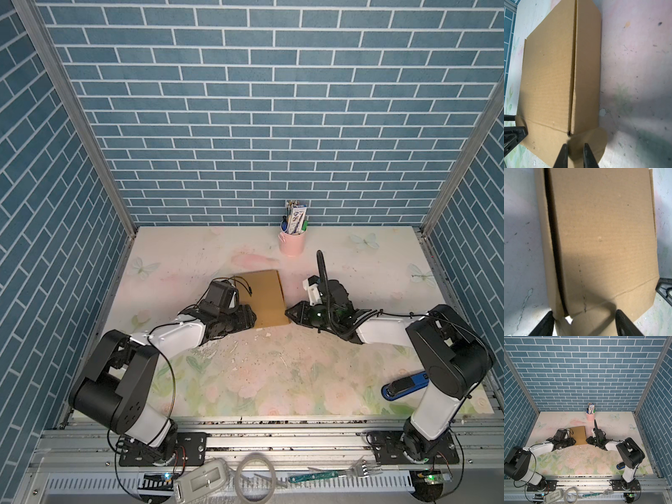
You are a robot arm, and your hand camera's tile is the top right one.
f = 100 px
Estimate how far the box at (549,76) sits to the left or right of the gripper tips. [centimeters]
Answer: left 2.9 cm
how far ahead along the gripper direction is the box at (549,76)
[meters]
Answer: 0.057 m
